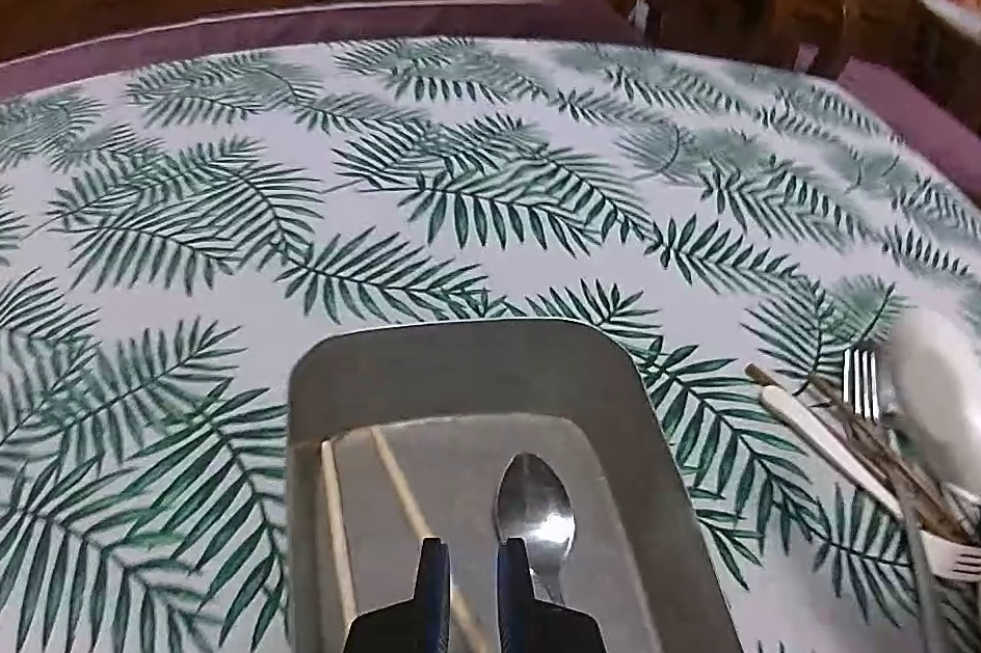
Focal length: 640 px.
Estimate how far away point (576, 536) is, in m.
0.238
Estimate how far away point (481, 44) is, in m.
0.585
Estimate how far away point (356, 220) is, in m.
0.362
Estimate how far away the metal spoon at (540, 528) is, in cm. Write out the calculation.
Actual size ≈ 2.9 cm
Edges: (493, 522), (574, 533)
Size in the image = √((574 − 493)² + (533 − 522)²) = 82 px
Depth = focal length × actual size / size in the image = 640 × 2.9 / 82 = 22.6 cm
